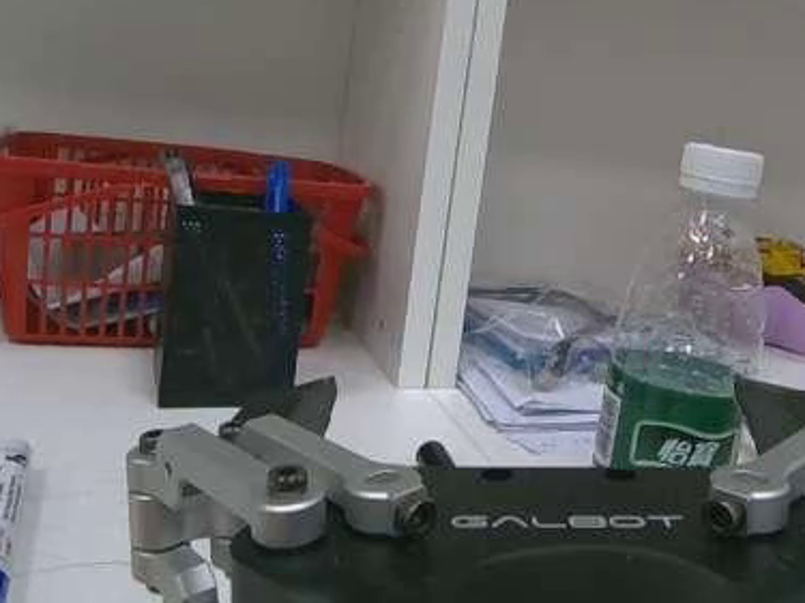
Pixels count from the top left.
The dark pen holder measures 7.1 cm across.
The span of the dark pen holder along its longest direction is 11.1 cm.
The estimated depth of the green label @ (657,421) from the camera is 33.2 cm.
